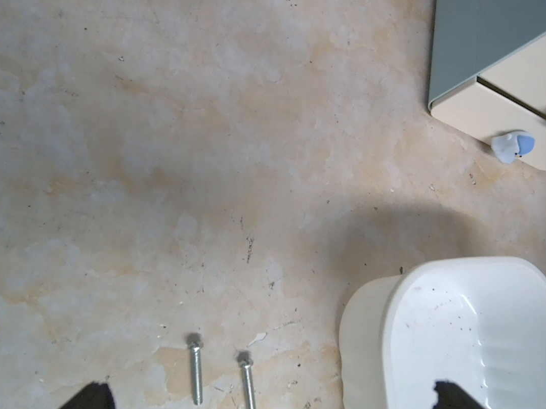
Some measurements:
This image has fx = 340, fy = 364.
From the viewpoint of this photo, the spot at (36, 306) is 7 inches away.
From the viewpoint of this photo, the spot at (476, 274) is 10 inches away.
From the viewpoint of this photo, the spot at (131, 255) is 8 inches away.
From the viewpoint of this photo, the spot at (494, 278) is 10 inches away.
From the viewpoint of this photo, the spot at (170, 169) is 9 inches away.
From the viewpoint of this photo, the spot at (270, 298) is 9 inches away.
